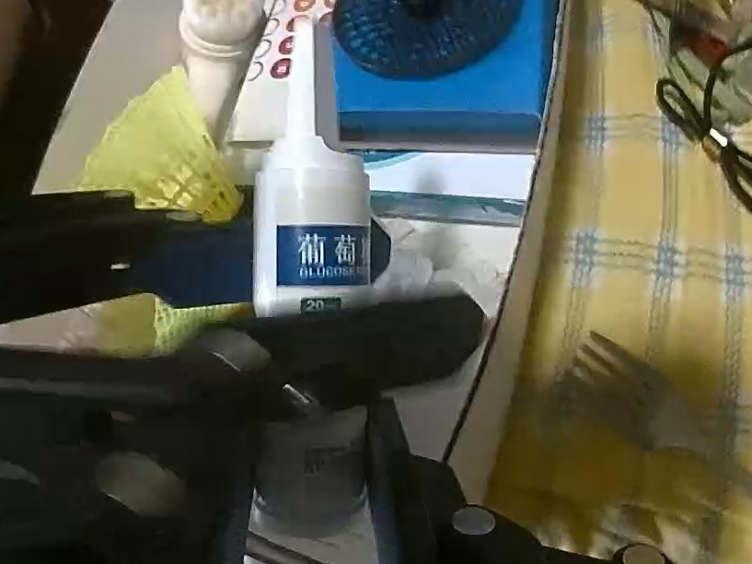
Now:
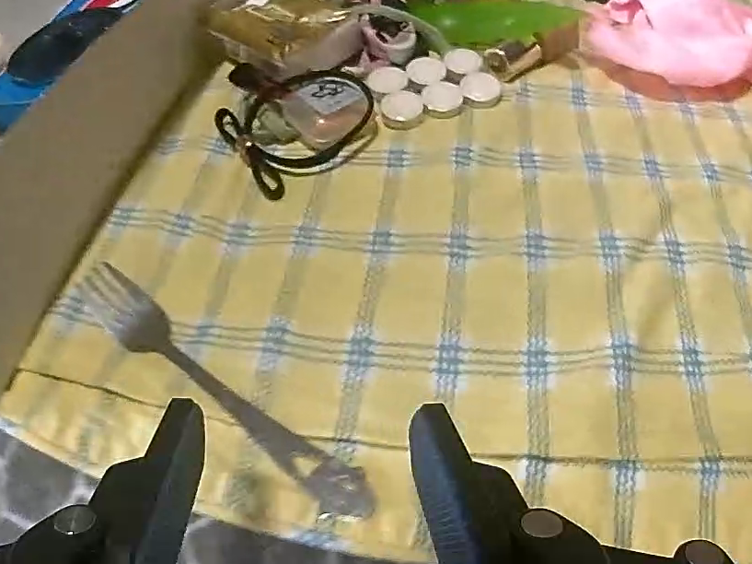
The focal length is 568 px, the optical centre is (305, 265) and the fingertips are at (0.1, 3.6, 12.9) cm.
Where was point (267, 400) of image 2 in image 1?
out of view
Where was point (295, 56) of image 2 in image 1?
[737, 4]
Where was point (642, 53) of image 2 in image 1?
out of view
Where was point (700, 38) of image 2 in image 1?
out of view
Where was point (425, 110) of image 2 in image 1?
out of view
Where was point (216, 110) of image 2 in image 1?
[648, 76]
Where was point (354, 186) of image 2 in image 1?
out of view
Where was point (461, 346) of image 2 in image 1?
out of view
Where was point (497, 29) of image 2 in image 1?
out of view
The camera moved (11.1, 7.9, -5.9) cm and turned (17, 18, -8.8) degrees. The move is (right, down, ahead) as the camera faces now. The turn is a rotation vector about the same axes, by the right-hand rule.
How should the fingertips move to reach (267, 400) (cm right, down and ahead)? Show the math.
In image 1: out of view, so can't triangulate
Depth ≈ 18.1 cm
Right of the camera = (x − centre x) × depth / focal length = (267 − 305) × 18.1 / 568 = -1.2 cm
Down from the camera = (y − centre y) × depth / focal length = (400 − 265) × 18.1 / 568 = 4.3 cm
From the fingertips = (right, down, depth) − fingertips = (-1.2, 4.3, 18.1) − (0.1, 3.6, 12.9) = (-1.3, 0.7, 5.2) cm
Is that point where the fingertips would close? no
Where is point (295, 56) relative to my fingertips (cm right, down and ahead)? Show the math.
In image 1: (737, 4)
Lens distortion: too large to triangulate
Depth ≈ 25.7 cm
Right of the camera ≈ -0.5 cm
Down from the camera ≈ -9.9 cm
From the fingertips = (right, down, depth) − fingertips = (-0.5, -9.9, 25.7) − (0.1, 3.6, 12.9) = (-0.6, -13.5, 12.8) cm
Is that point where the fingertips would close? no
